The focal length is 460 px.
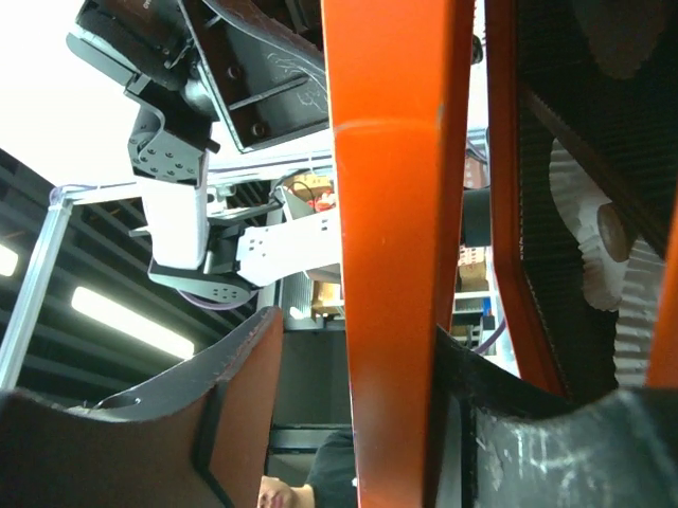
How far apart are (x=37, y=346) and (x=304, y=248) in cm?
212.0

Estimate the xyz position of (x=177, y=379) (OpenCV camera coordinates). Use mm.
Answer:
(-30, 23, 86)

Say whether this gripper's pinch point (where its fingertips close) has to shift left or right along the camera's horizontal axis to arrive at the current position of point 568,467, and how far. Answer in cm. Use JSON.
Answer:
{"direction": "right", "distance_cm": 2.4}

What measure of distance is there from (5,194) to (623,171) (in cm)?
243.4

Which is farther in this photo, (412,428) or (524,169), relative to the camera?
(524,169)

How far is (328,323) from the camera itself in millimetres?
4095

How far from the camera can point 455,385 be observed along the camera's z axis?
82 mm

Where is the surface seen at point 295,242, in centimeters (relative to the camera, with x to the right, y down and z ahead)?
(-5.0, -1.3, 53.4)

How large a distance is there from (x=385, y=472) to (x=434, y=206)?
0.218 feet

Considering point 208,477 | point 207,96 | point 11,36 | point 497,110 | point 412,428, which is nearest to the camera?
point 208,477

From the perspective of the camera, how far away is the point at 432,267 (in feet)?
0.265

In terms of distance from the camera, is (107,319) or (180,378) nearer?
(180,378)

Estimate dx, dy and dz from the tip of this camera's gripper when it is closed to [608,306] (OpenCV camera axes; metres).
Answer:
(0.117, 0.003, 0.045)

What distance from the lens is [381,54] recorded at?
6.7 centimetres

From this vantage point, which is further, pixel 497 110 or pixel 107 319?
pixel 107 319

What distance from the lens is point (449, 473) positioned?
85 mm

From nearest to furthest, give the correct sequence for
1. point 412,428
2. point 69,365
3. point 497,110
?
1. point 412,428
2. point 497,110
3. point 69,365

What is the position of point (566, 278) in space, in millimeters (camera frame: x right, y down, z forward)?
(123, 13, 243)

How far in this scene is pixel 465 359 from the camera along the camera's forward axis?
9.5cm

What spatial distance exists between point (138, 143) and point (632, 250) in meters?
0.341

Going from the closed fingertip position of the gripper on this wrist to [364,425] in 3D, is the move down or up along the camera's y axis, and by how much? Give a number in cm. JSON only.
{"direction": "down", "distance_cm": 1.8}

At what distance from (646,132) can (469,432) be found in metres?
0.103

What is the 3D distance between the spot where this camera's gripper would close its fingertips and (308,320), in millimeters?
3987

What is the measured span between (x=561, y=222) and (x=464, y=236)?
8.74 inches

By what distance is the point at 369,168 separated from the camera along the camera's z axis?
0.245ft

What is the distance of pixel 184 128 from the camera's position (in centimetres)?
35.3

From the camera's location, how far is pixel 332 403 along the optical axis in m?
3.937
